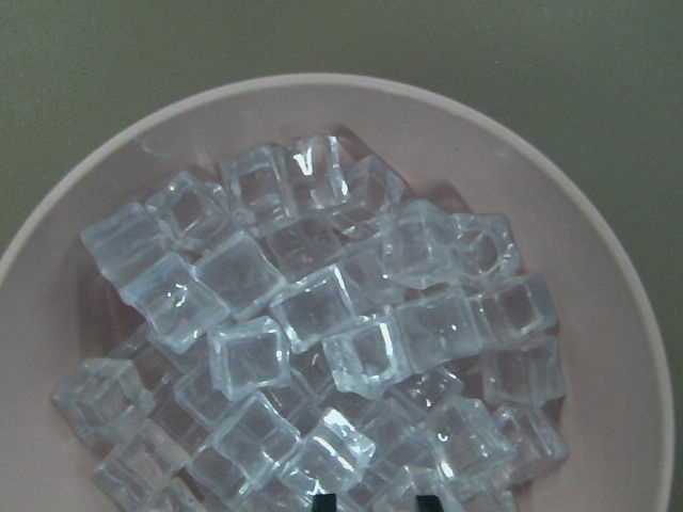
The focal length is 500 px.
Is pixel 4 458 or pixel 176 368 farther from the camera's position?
pixel 176 368

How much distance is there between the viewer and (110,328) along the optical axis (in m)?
0.176

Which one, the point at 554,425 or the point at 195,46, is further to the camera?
the point at 195,46

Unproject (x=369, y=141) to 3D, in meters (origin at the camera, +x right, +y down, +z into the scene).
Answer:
(0.009, -0.038, 0.161)

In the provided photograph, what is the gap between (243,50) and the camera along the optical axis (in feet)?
0.793

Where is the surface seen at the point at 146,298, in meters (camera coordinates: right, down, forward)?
(-0.063, 0.013, 0.160)

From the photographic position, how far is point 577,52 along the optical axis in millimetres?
242

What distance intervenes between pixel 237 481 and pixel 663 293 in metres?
0.207

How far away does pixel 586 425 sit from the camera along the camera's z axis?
16.5cm

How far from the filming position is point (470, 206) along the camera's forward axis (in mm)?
170

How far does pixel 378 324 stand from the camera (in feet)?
0.553

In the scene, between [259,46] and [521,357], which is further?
[259,46]

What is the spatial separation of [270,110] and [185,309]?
7.0 cm

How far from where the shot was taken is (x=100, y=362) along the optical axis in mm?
171

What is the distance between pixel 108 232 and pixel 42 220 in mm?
20

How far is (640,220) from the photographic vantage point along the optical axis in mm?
236

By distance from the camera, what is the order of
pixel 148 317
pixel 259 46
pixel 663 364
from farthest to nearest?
pixel 259 46 → pixel 148 317 → pixel 663 364

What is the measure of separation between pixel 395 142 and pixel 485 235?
45mm

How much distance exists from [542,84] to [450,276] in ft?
0.423

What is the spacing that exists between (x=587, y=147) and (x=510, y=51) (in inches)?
2.35

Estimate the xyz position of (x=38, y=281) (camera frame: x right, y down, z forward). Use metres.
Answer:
(-0.089, 0.007, 0.146)

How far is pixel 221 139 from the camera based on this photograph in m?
0.153

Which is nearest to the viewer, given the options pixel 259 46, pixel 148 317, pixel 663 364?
pixel 663 364
